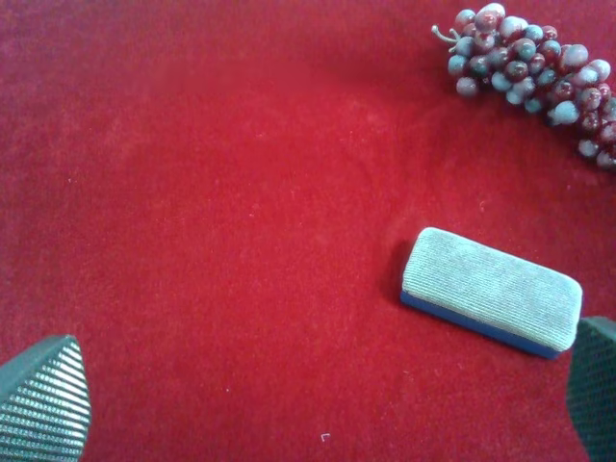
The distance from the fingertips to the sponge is 292 millimeters.
